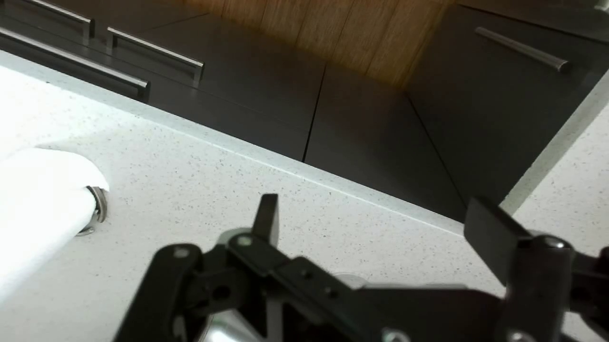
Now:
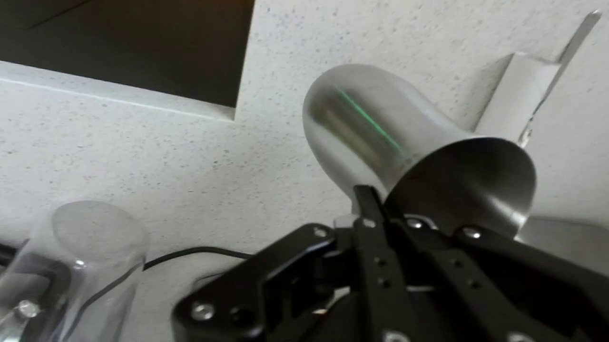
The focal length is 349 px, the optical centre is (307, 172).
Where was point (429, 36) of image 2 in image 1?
out of view
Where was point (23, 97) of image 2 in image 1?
[353, 208]
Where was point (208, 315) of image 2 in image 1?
on the gripper
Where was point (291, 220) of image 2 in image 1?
hidden
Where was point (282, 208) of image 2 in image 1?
hidden
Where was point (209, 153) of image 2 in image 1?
[457, 266]
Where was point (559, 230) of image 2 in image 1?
out of view
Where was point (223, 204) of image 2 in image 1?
hidden
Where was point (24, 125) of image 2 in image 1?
[342, 224]
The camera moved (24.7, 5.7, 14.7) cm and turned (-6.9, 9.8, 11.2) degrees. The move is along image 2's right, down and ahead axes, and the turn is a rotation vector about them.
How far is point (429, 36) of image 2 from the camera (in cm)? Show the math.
In image 1: out of view, so can't triangulate
Depth by eye ~ 33.5 cm
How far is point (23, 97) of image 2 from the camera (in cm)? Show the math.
In image 1: (353, 208)
Lens distortion: small
Corrected for the turn = (353, 208) rotated by (6.9, -9.8, -11.2) degrees = (295, 162)
Shift in x = 295 - 23 = 272 px
Pixels from centre = 295 - 307 = -12 px
Depth = (focal length * move right - pixels from centre * move ahead) / shift = (349 * 24.7 - (-12) * 14.7) / 272 = (8620.3 - (-176.4)) / 272 = 8796.7 / 272 = 32.3 cm
